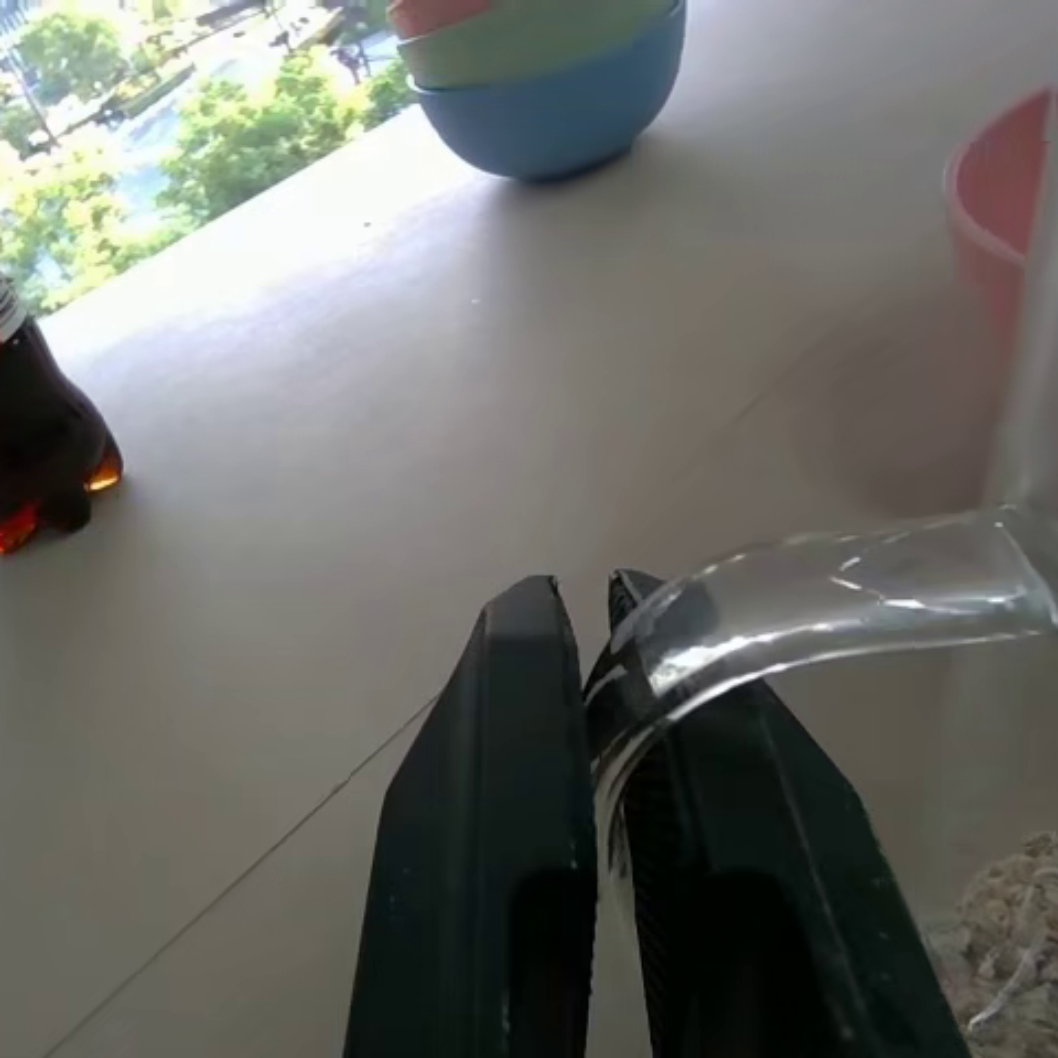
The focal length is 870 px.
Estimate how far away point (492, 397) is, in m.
0.29
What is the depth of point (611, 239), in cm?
34.6
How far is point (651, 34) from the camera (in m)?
0.35
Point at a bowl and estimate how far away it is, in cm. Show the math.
Location: (547, 126)
Endpoints: (447, 144), (678, 71)
Size in pixels = sqrt((678 - 447)**2 + (144 - 71)**2) = 242 px
Physical size ~ 10.7 cm
Distance = focal length * physical size / size in pixels = 870 * 10.7 / 242 = 38.5 cm
